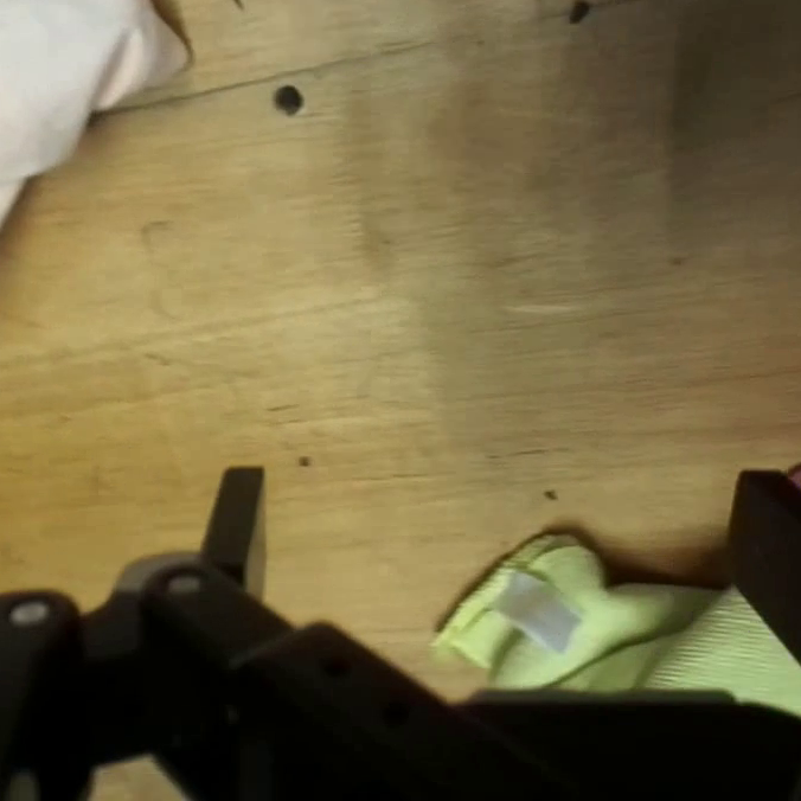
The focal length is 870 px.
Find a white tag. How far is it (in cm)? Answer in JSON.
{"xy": [530, 603], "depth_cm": 31.9}
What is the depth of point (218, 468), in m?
0.34
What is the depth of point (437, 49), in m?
0.26
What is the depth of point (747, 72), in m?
0.24
